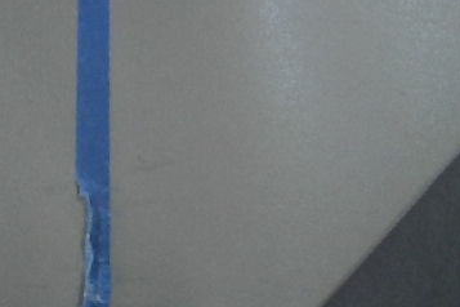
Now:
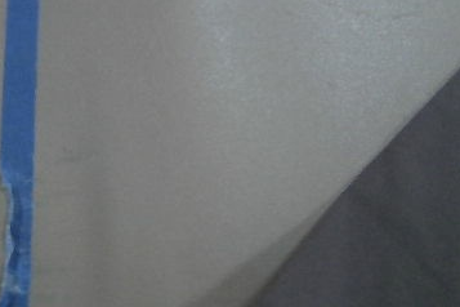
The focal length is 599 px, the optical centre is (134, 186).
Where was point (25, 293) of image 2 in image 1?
[106, 302]
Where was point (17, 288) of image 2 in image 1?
[98, 297]
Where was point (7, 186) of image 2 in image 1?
[84, 195]
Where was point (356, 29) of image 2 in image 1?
[424, 37]
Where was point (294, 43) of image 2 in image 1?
[364, 51]
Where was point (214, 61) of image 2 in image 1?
[285, 69]
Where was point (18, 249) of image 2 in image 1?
[98, 259]
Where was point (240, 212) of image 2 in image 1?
[317, 220]
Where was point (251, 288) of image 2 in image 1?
[331, 297]
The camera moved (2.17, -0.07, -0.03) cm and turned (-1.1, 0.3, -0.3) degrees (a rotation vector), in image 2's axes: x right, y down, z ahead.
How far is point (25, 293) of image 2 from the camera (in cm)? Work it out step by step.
In image 1: (106, 302)
Lens distortion: small
Without the rotation = (106, 302) rotated by (1.1, -0.3, 0.3) degrees = (102, 290)
Disparity in x = 102 - 25 = 77 px
Pixels from centre = 102 - 134 = -32 px
Depth = (focal length * move right - pixels from centre * move ahead) / disparity = (599 * 2.17 - (-32) * (-0.03)) / 77 = (1299.83 - 0.96) / 77 = 1298.87 / 77 = 16.9 cm
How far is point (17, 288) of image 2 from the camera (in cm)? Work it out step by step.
In image 1: (98, 297)
Lens distortion: small
Without the rotation = (98, 297) rotated by (1.1, -0.3, 0.3) degrees = (94, 285)
Disparity in x = 94 - 17 = 77 px
Pixels from centre = 94 - 134 = -40 px
Depth = (focal length * move right - pixels from centre * move ahead) / disparity = (599 * 2.17 - (-40) * (-0.03)) / 77 = (1299.83 - 1.2) / 77 = 1298.63 / 77 = 16.9 cm
